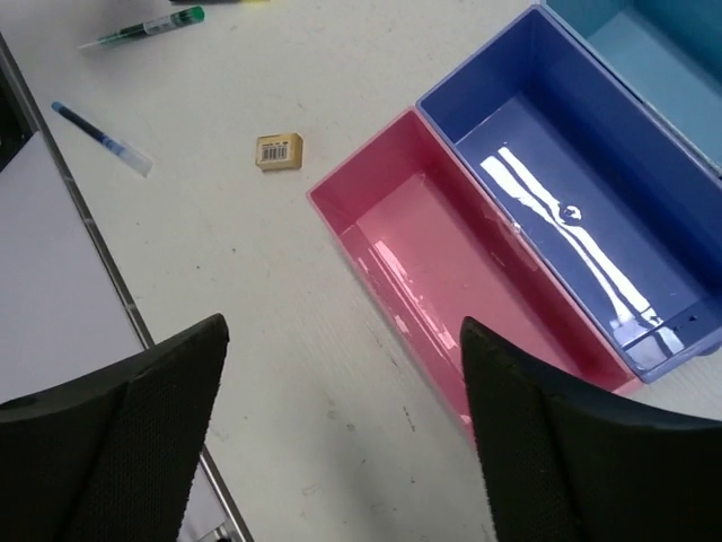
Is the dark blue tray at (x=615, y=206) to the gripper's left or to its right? Right
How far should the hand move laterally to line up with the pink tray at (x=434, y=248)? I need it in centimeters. Right by 5.2 cm
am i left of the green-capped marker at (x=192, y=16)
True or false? False
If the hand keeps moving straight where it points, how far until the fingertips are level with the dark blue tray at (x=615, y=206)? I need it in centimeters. 10.9 cm
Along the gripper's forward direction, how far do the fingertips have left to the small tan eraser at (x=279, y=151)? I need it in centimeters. 19.1 cm
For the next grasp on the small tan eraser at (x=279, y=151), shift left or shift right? Left
